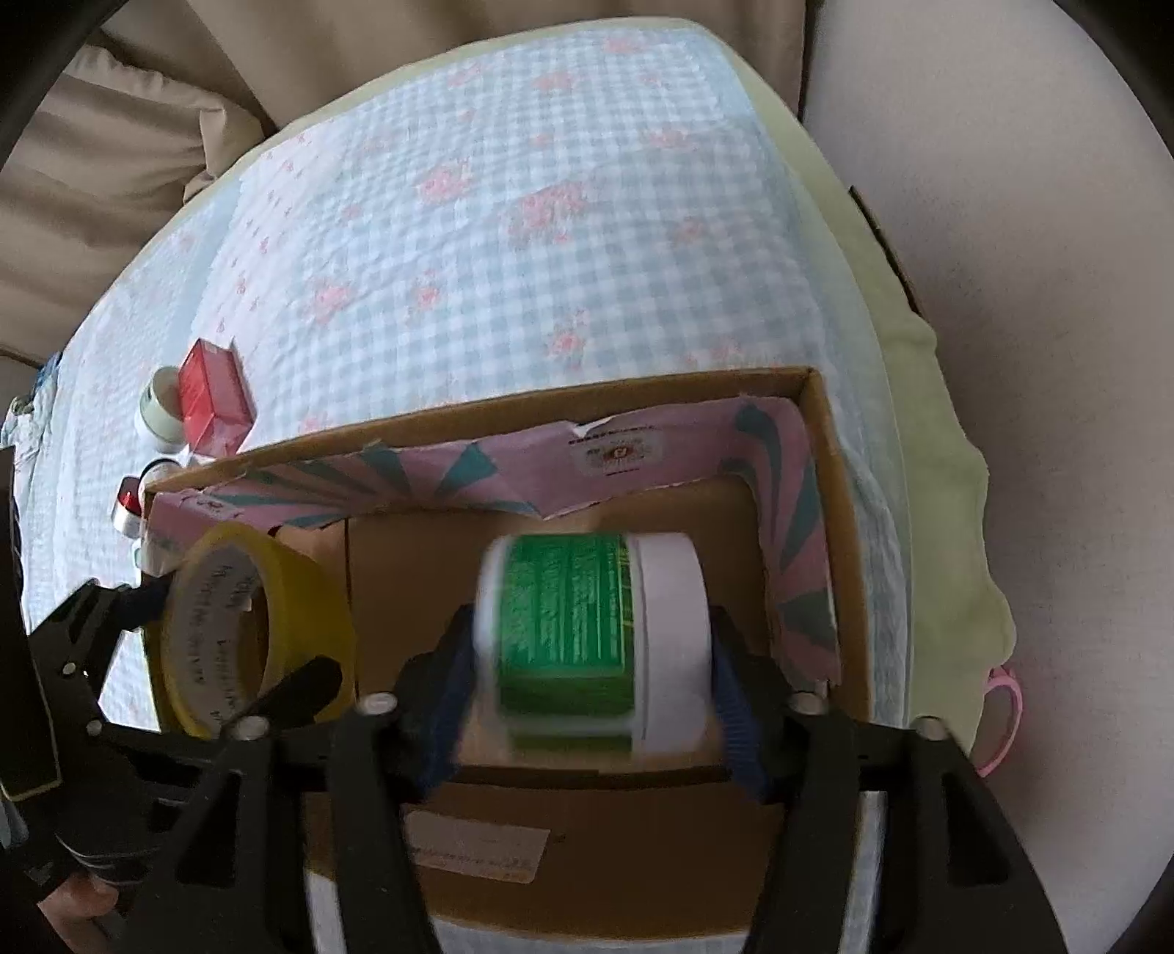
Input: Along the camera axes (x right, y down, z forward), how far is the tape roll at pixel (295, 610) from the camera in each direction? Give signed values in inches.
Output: -3.9, 1.4, 4.9
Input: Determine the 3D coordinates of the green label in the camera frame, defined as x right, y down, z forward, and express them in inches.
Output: -0.2, 1.0, 3.9
